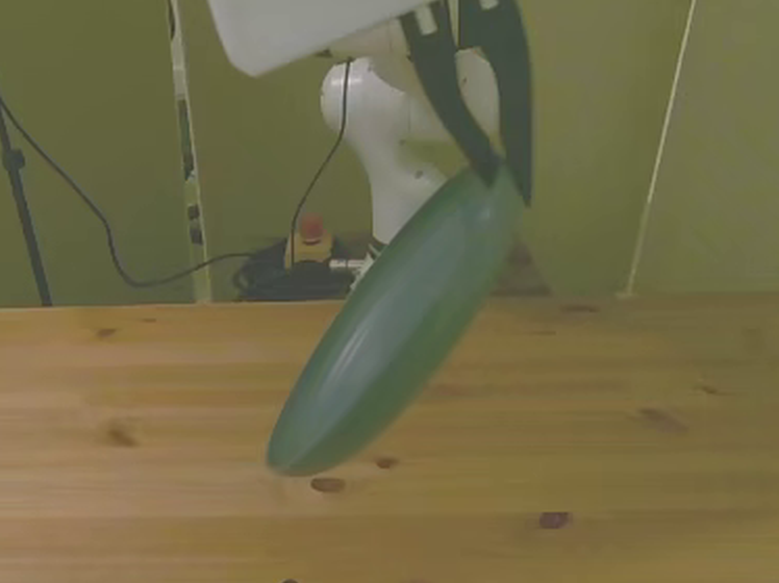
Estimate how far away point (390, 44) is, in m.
0.769
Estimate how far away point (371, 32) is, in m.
0.751
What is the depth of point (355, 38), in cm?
76.0
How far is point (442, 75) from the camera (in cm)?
35.7
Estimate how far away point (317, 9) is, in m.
0.348
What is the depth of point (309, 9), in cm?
34.8
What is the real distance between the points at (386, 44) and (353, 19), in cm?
45.3
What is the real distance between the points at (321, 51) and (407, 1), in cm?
46.1
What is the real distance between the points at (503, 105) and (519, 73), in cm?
1.4
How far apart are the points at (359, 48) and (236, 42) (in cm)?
46.0
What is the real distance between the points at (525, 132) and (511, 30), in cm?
4.3
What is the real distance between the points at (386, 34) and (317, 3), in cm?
43.9
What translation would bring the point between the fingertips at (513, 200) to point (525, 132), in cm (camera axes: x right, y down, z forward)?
-0.1, -2.6, -2.2
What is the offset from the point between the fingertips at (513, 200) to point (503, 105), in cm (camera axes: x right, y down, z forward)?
-1.1, -3.7, -2.5
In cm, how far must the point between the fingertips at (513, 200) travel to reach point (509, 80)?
5.6
